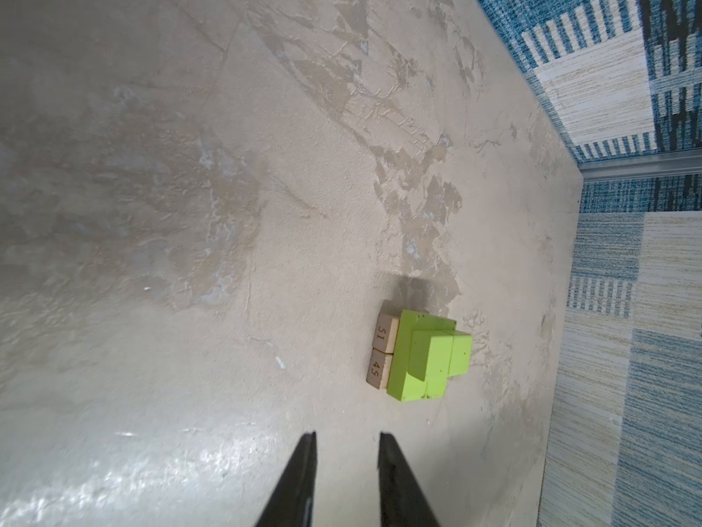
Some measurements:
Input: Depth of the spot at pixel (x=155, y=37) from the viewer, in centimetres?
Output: 12.4
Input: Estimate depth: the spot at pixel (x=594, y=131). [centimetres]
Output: 52.8
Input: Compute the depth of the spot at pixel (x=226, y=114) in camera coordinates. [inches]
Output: 5.7
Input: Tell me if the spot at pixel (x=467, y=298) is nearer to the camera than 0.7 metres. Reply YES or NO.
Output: YES
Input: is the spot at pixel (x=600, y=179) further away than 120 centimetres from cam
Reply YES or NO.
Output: NO
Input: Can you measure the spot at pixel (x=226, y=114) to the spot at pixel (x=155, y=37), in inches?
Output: 1.5
